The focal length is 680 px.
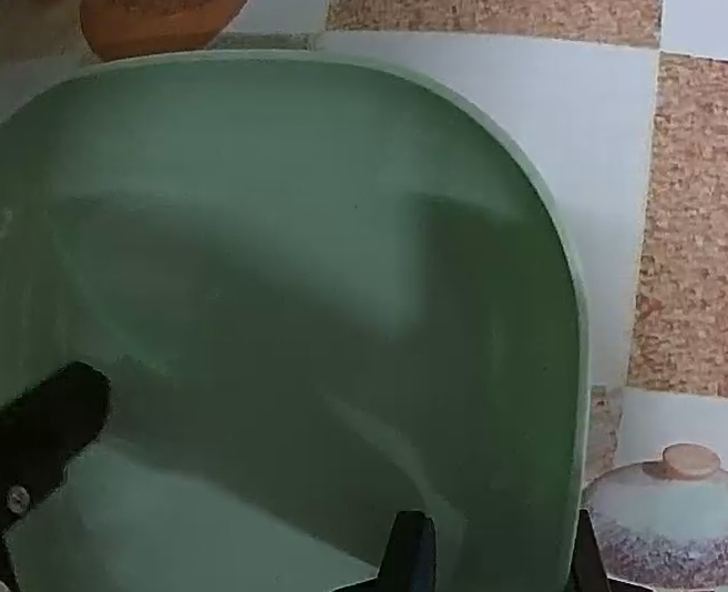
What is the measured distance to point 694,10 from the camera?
0.134 meters

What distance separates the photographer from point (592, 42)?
0.461 feet

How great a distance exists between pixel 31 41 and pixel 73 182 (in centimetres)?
7.0

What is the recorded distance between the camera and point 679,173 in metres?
0.136

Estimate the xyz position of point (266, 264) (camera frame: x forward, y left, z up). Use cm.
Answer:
(14.5, 2.1, 0.7)

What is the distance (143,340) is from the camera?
0.154 metres

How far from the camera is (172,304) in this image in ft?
0.498

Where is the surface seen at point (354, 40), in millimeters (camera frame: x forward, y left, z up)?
(155, 4, 61)

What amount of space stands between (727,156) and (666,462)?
0.070 m

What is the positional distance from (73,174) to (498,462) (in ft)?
0.373

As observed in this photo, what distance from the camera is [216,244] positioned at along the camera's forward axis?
5.80 inches

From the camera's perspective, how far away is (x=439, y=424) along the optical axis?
5.23 inches

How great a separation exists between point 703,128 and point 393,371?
0.087 m

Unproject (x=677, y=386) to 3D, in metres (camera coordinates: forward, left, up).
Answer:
(0.136, -0.068, -0.019)

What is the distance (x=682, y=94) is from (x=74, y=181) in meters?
0.139

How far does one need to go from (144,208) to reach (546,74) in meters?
0.095

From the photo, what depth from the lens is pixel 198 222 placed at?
0.483 ft

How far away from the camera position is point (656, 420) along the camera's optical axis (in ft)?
0.449
